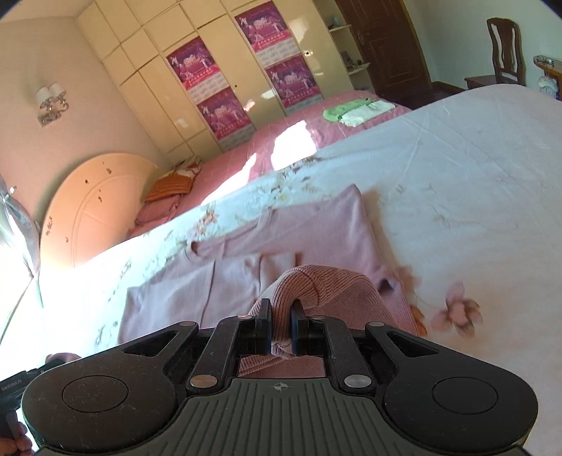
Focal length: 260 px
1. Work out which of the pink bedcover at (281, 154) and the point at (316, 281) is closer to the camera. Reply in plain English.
It looks like the point at (316, 281) is nearer.
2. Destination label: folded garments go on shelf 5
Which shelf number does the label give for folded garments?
The label says shelf 5.
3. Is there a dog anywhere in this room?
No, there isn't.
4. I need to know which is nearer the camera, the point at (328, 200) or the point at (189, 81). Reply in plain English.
It looks like the point at (328, 200) is nearer.
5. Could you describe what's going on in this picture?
A black gripper is over a dusty pink garment spread on a pale, flower-patterned surface, with some of the fabric bunched up at its fingers. Behind it is a bedroom with a pink-covered bed, a cream wardrobe with posters on it and a wooden chair. The whole view is tilted.
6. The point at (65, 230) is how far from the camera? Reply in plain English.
The depth is 115.9cm.
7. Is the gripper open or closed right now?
The gripper looks mostly closed, with fabric bunched at its fingers.
